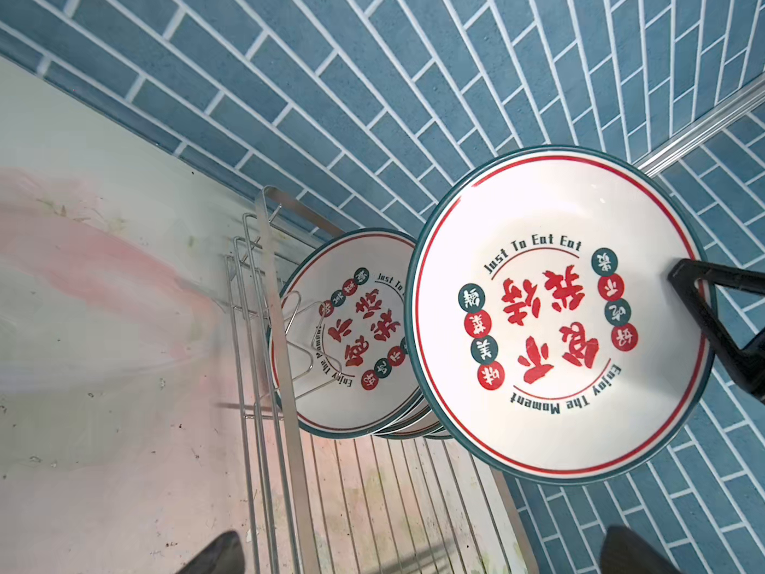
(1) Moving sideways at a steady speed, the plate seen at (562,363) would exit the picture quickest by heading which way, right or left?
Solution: Right
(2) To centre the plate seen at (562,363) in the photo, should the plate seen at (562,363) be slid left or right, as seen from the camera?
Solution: Left
